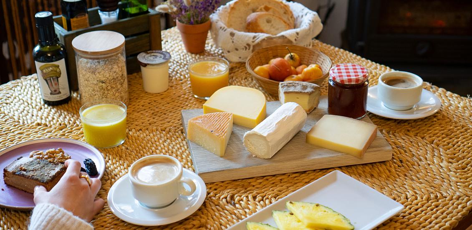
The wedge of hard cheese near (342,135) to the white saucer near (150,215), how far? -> The distance separating the wedge of hard cheese near (342,135) and the white saucer near (150,215) is roughly 0.38 m.
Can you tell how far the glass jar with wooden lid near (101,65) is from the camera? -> In this image, the depth of the glass jar with wooden lid near (101,65) is roughly 1.33 m.
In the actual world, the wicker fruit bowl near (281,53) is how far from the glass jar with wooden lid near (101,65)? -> Going straight from the wicker fruit bowl near (281,53) to the glass jar with wooden lid near (101,65) covers 0.43 m.
